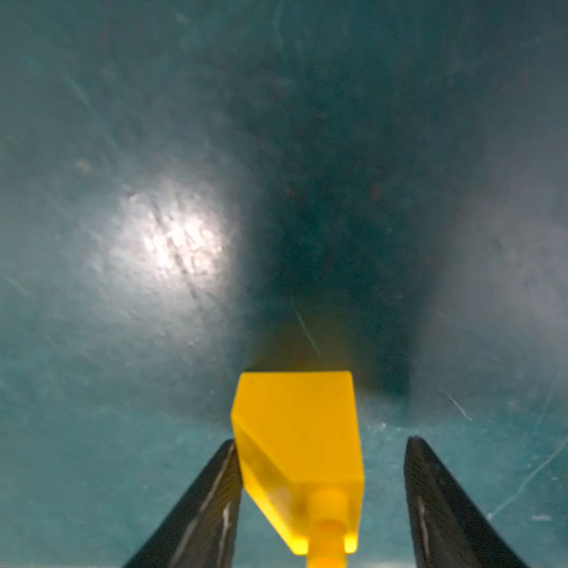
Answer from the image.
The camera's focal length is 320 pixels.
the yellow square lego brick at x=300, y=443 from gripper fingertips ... 2.6 centimeters
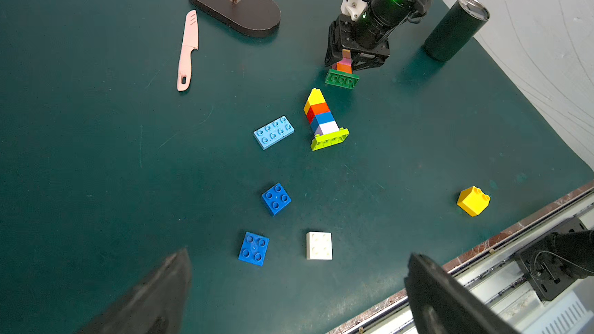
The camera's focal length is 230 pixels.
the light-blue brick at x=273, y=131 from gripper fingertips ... 30.2 centimeters
